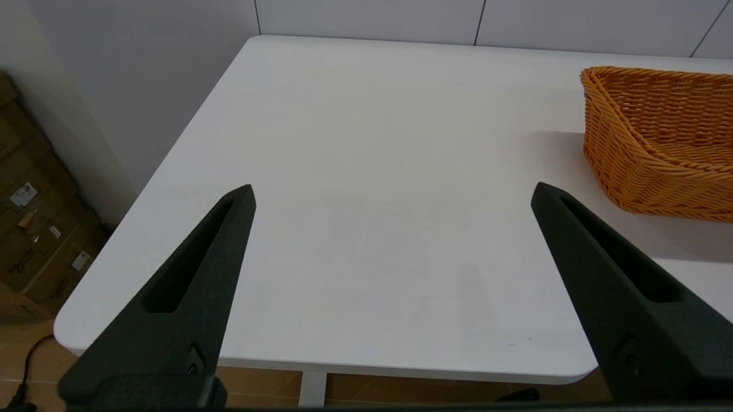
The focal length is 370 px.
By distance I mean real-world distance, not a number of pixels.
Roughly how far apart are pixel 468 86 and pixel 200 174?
40.9 centimetres

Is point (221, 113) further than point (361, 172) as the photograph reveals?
Yes

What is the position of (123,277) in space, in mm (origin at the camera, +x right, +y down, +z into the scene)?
(-207, 56, 305)

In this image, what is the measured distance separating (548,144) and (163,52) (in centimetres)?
70.7

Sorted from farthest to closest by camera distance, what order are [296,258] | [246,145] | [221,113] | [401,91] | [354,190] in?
[401,91] > [221,113] > [246,145] > [354,190] > [296,258]

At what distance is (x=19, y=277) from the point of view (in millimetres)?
870

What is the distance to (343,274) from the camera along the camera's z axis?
32.1 cm

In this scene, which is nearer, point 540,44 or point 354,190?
point 354,190

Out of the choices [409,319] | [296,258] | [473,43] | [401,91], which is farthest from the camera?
[473,43]

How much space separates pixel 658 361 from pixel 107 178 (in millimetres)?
1219

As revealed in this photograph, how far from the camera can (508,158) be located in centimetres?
44.9

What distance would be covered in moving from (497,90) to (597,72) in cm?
16.2

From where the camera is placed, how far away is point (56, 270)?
38.42 inches

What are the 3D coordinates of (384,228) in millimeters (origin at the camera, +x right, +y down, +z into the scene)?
(12, 16, 361)

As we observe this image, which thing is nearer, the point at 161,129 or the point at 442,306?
the point at 442,306

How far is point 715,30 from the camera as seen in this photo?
0.67m

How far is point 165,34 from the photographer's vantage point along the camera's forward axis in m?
0.68

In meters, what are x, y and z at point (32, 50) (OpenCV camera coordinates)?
(-0.687, -0.326, 0.743)

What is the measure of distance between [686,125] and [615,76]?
117mm

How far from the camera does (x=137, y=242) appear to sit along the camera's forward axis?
1.085ft

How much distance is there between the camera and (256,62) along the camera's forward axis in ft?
1.95

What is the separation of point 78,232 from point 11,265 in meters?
0.21

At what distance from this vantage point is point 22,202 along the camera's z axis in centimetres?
85.7
